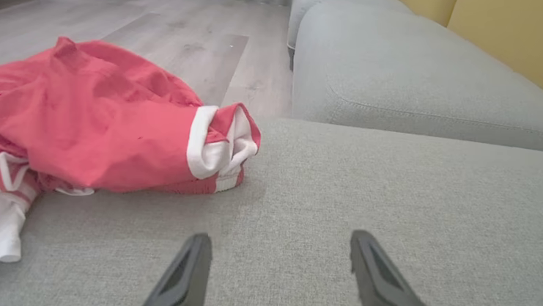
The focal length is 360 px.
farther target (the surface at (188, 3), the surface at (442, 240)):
The surface at (188, 3)
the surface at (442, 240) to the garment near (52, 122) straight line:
29.9 centimeters
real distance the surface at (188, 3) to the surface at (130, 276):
331.1 centimeters
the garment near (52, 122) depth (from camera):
26.1 centimeters
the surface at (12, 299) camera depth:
19.3 centimeters
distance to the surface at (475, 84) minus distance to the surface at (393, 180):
41.7 centimeters
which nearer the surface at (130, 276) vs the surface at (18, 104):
The surface at (130, 276)
